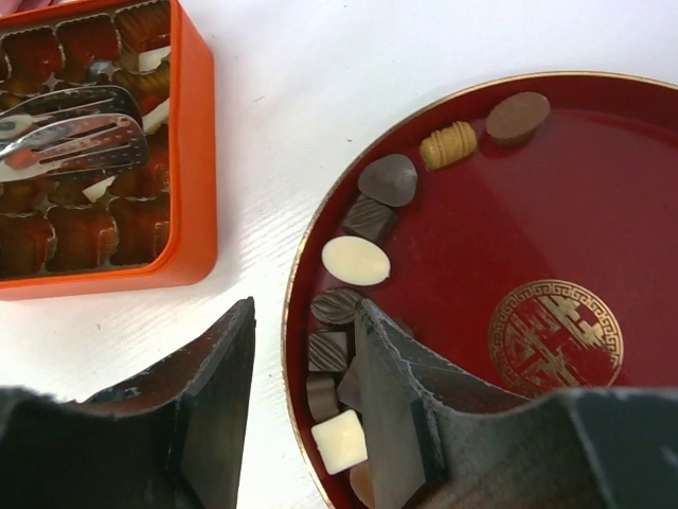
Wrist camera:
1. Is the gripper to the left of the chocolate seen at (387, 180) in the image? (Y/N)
Y
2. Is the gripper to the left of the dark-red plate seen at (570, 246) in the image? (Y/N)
Y
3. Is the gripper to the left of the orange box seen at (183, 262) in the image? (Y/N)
N
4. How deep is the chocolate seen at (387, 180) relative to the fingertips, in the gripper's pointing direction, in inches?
approx. 4.8 inches
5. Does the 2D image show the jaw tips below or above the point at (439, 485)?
above
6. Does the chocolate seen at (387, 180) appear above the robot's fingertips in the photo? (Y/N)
Y
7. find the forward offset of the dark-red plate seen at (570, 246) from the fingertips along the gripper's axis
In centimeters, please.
approx. 8.8 centimeters
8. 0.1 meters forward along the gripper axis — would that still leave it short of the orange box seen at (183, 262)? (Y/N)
N
